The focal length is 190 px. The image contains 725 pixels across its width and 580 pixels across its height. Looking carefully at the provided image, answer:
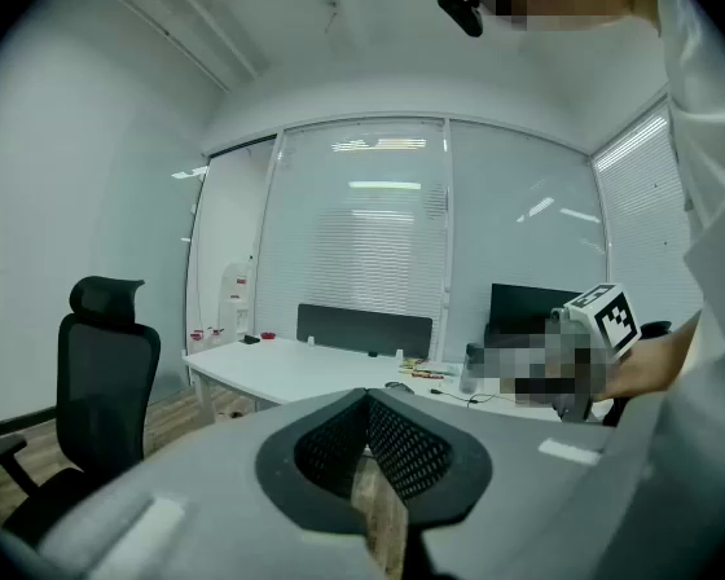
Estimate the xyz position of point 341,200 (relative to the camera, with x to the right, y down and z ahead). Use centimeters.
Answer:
(-14.1, -59.3, 121.8)

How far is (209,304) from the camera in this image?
6.677 feet

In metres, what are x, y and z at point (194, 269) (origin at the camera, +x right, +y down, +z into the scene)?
(-1.892, -0.235, 1.817)

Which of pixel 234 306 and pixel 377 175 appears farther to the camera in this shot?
pixel 234 306

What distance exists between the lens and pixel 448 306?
1.07m

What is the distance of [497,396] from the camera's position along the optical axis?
0.64 m

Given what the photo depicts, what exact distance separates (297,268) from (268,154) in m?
1.36

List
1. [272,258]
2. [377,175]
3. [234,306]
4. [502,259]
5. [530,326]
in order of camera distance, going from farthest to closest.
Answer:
1. [234,306]
2. [272,258]
3. [377,175]
4. [502,259]
5. [530,326]

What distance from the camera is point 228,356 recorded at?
82.1cm

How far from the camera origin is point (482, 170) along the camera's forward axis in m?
1.05

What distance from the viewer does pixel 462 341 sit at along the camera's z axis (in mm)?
1042

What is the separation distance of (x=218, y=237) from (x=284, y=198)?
1.49 metres

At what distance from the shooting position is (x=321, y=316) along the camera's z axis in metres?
1.17

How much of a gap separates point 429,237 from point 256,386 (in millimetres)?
1137

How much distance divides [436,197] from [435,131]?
1.825ft

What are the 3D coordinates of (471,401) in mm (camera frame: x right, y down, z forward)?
(414, 425, 619)

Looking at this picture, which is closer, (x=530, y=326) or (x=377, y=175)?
(x=530, y=326)

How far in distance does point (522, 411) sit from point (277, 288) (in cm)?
146.4

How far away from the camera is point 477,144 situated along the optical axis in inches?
41.68

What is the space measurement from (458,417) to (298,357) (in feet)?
3.29

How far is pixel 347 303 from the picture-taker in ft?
3.88

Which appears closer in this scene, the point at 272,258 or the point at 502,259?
the point at 502,259

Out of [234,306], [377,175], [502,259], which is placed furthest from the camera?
[234,306]
